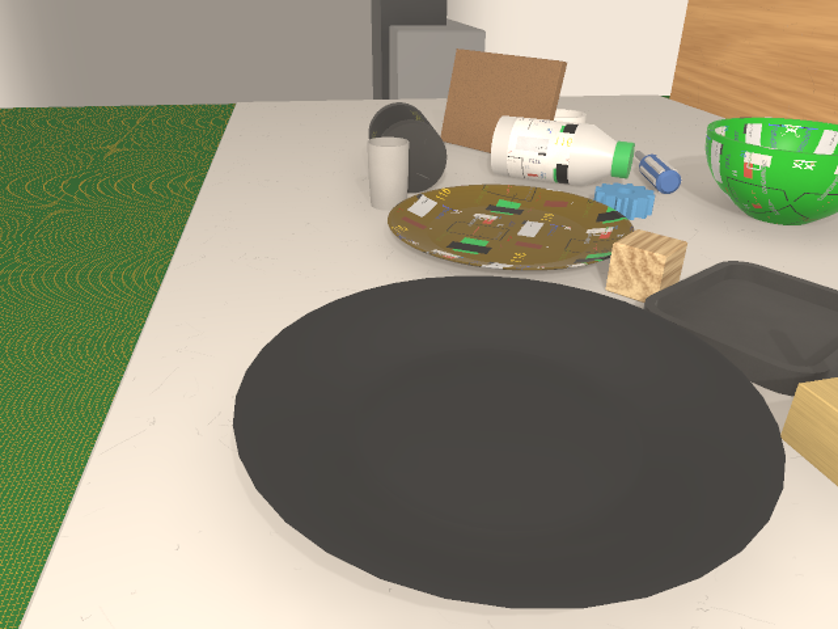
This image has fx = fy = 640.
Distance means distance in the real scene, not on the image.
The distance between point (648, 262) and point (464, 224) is 5.9 inches.
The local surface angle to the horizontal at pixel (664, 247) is 1 degree.
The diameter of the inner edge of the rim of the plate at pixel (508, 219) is 6.5 inches.
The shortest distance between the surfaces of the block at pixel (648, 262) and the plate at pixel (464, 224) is 0.3 inches.
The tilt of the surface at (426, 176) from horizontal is 90 degrees.
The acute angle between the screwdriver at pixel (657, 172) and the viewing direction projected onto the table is 1 degree.
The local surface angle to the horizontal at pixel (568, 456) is 0 degrees.
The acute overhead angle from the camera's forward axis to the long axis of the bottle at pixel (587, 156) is 66 degrees.
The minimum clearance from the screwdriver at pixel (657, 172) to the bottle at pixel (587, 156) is 0.7 inches.
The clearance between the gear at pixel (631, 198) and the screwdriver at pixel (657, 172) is 1.4 inches.
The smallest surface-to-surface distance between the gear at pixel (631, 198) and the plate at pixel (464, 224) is 0.3 inches.
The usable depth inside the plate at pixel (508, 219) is 0.4 inches.
